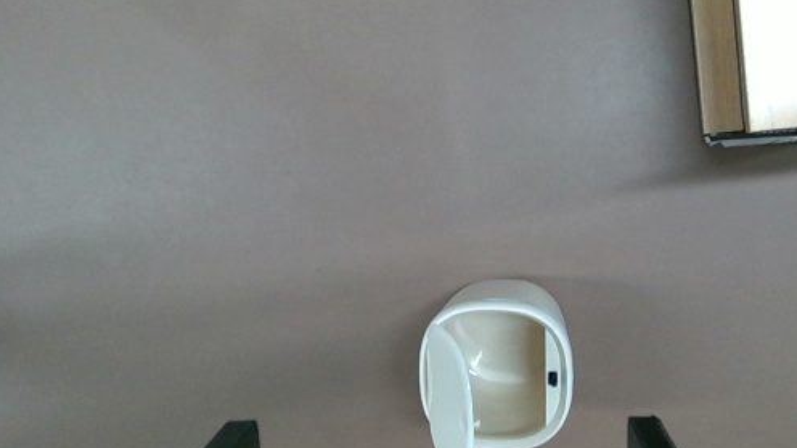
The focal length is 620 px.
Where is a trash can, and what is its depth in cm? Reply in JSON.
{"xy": [506, 379], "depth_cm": 64.9}
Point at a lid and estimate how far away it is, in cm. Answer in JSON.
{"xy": [447, 407], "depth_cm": 53.9}
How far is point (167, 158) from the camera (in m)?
0.699
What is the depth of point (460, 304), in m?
0.544
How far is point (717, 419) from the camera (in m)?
0.653
